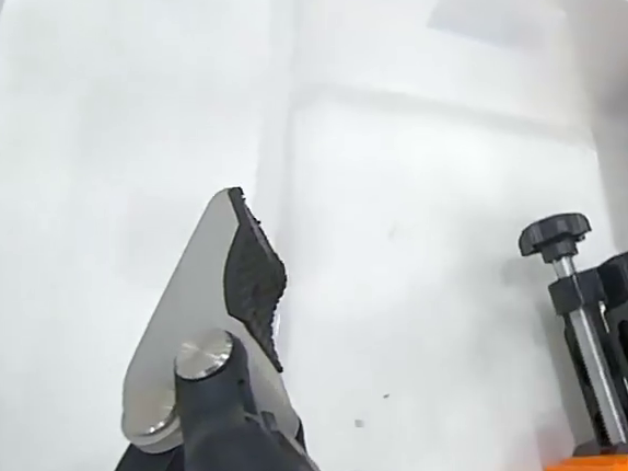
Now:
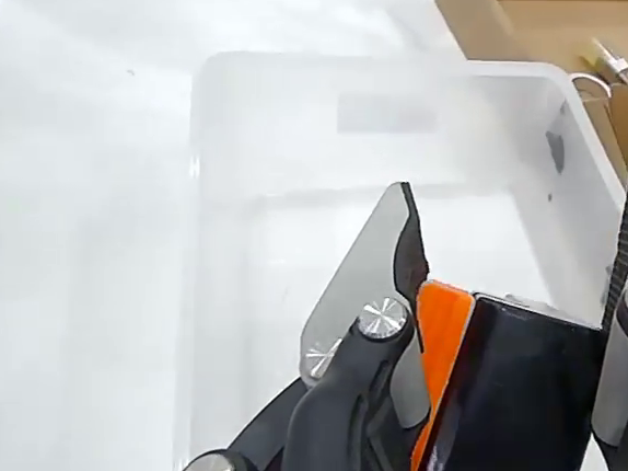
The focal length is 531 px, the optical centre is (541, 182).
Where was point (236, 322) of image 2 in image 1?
[309, 224]
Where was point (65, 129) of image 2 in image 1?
out of view
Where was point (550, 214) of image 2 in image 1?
out of view
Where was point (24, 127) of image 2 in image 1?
out of view
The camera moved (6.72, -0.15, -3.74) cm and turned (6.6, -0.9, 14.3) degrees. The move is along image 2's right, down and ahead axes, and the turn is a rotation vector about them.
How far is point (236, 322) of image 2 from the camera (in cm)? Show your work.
Match in image 1: (309, 224)
Lens distortion: small
Corrected for the turn = (309, 224) rotated by (-6.6, 0.9, -14.3) degrees = (339, 342)
Disparity in x = 339 − 236 = 103 px
Pixels from centre = 339 − 541 = -202 px
Depth = (focal length × move right − pixels from centre × move ahead) ÷ disparity = (531 × 6.72 − (-202) × (-3.74)) ÷ 103 = (3568.32 − 755.48) ÷ 103 = 2812.84 ÷ 103 = 27.3 cm
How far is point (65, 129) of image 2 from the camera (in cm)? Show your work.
Match in image 1: out of view, so can't triangulate
Estimated depth ≈ 30.9 cm
